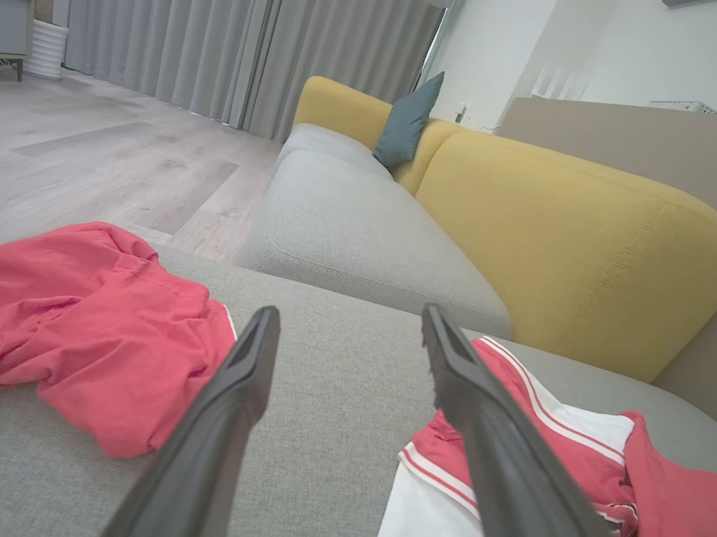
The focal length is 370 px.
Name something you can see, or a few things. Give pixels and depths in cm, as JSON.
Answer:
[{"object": "yellow backrest", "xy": [580, 247], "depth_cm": 71.9}, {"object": "jersey", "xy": [579, 459], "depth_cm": 28.2}]

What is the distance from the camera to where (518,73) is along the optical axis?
1.77 metres

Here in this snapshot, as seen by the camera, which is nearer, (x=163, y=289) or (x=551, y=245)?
(x=163, y=289)

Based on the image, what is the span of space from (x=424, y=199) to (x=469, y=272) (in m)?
0.77

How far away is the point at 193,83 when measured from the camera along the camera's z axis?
10.745 ft

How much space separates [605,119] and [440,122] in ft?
2.62

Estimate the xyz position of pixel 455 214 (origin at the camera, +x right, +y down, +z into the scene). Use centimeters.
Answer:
(33.1, -18.3, 125.8)

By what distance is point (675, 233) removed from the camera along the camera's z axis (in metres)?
0.63

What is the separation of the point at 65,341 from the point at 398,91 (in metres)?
3.76

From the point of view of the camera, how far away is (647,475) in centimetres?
26.7

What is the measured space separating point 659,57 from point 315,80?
2052 mm

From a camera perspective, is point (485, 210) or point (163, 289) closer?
point (163, 289)

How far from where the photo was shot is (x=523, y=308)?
0.80 metres

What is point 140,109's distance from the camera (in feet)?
8.82

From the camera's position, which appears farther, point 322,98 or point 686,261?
point 322,98

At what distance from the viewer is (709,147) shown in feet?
2.79

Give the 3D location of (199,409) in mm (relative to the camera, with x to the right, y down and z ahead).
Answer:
(-31, 28, 69)

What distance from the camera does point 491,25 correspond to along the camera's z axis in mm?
2240
